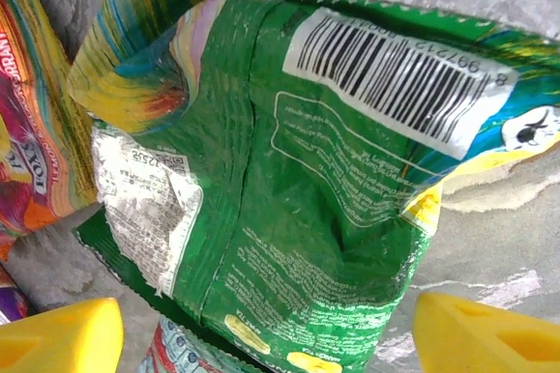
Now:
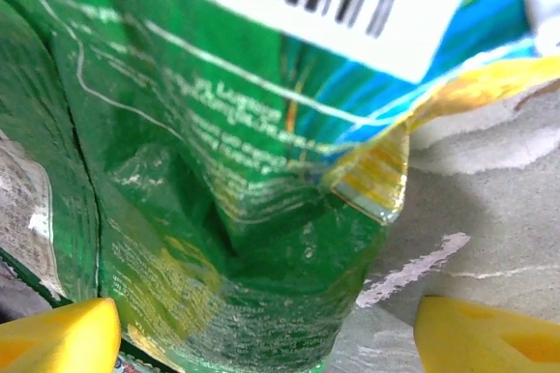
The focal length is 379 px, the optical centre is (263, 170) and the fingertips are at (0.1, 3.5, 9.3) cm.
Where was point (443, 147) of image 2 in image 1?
[462, 193]
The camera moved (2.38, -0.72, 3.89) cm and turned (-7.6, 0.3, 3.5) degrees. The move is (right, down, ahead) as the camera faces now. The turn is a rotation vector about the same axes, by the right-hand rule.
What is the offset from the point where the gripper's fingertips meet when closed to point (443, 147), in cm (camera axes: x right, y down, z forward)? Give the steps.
Same point in image 1: (462, 193)
Lens distortion: small
Without the rotation = (462, 193) rotated by (7.6, -0.3, -3.5) degrees = (460, 131)
Disparity in x = 460 - 443 = 17 px
Pixels from centre = 460 - 263 = 197 px
Depth = (focal length · move right - pixels from centre · move ahead) / disparity = (379 · 2.38 - 197 · 3.89) / 17 = (902.02 - 766.33) / 17 = 135.69 / 17 = 8.0 cm
Right of the camera = (x - centre x) · depth / focal length = (443 - 263) · 8.0 / 379 = 3.8 cm
Down from the camera = (y - centre y) · depth / focal length = (147 - 170) · 8.0 / 379 = -0.5 cm
Offset = (right, down, depth) - fingertips = (3.8, -0.5, 8.0) - (0.1, 3.5, 9.3) = (3.7, -4.0, -1.3) cm
Between the fingers? no
